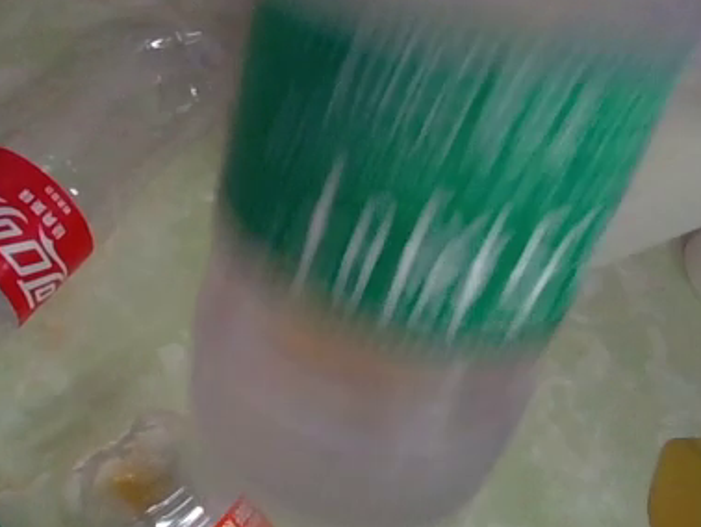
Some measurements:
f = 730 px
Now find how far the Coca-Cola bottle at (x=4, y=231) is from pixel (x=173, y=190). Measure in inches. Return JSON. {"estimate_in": 4.6}
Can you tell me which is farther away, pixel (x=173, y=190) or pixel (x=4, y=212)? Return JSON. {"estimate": "pixel (x=173, y=190)"}
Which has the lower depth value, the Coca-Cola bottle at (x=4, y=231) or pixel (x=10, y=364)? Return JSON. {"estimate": "Coca-Cola bottle at (x=4, y=231)"}
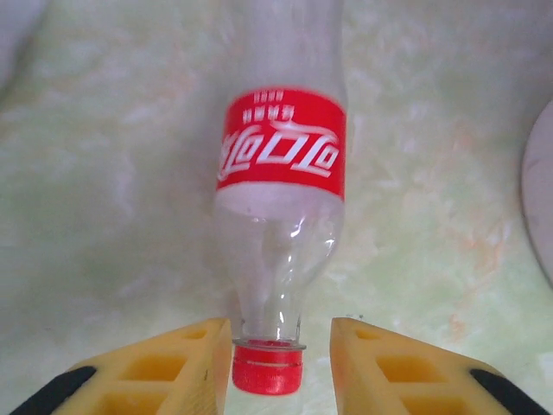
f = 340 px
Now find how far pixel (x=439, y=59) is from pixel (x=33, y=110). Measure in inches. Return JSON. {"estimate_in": 10.5}
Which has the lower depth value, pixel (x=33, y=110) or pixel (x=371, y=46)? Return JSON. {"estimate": "pixel (x=33, y=110)"}
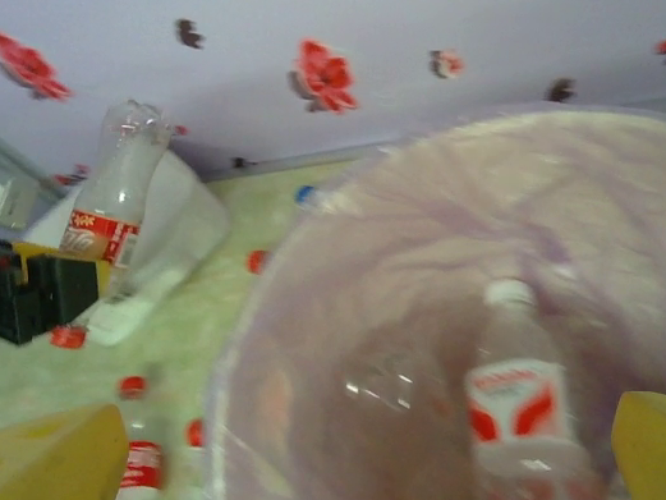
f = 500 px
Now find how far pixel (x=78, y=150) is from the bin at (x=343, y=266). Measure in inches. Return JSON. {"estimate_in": 29.0}
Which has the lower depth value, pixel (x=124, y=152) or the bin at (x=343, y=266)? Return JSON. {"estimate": "bin at (x=343, y=266)"}
